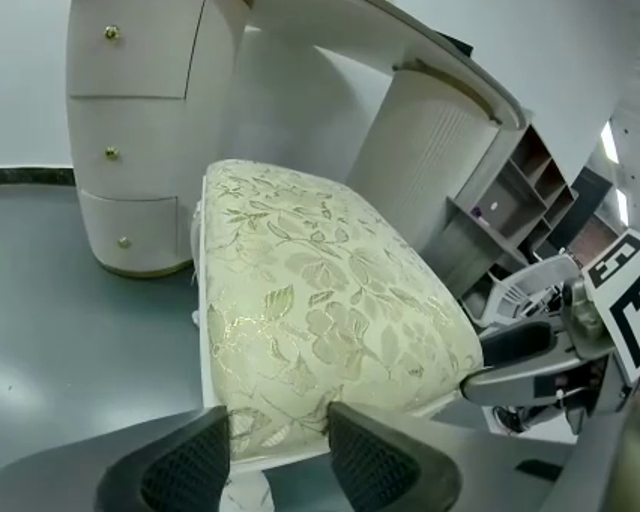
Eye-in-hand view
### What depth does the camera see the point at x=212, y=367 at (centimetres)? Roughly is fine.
9 centimetres

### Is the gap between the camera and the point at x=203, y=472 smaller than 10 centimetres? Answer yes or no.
yes

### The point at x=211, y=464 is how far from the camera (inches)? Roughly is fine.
2 inches

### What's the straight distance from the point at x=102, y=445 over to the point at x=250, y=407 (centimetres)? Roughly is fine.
6 centimetres

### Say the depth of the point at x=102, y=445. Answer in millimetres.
31 millimetres

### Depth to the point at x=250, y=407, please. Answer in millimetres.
81 millimetres

